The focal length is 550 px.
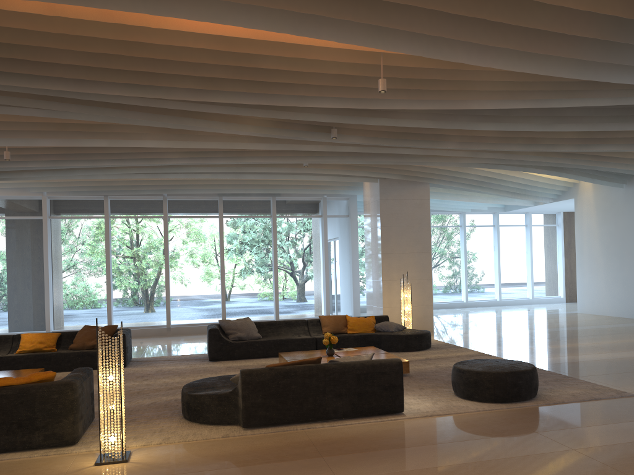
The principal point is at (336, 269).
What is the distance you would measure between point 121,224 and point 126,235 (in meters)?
0.30

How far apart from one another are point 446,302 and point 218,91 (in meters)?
15.1

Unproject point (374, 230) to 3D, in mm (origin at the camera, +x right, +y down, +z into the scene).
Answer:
(911, -925, 13077)

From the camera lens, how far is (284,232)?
14770 millimetres

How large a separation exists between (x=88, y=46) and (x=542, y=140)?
282 inches

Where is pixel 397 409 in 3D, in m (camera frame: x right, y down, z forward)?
(0.64, 1.45, 5.66)

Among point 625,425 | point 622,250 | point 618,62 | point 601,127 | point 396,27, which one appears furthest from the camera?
point 622,250

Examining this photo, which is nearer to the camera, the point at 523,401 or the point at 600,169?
the point at 523,401

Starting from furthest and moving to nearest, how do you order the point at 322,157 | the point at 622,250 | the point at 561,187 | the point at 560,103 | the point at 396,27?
the point at 561,187 → the point at 622,250 → the point at 322,157 → the point at 560,103 → the point at 396,27

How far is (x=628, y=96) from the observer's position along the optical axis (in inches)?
269

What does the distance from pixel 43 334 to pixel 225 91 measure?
561 centimetres

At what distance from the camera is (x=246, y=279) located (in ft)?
47.6

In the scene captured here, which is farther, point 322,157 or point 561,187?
point 561,187

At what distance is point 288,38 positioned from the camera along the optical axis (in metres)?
5.72

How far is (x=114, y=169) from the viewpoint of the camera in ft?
34.6

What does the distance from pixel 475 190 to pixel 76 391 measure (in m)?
11.5

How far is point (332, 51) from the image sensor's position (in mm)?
6029

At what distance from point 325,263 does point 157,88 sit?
29.8ft

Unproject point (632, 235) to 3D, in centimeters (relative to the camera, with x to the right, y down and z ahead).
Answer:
(787, -90, 1458)

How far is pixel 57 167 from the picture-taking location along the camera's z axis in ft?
32.4

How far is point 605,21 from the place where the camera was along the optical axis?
5.27 metres

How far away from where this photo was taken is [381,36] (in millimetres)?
4918

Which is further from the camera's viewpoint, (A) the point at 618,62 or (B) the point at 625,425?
(A) the point at 618,62
